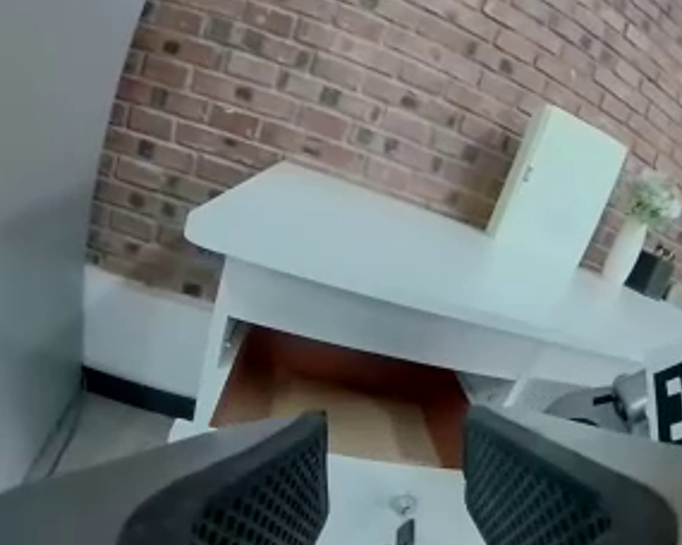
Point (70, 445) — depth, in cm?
72.8 centimetres.

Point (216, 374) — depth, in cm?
32.1 centimetres.

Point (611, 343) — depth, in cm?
29.0 centimetres.

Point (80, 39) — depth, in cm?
44.7 centimetres.

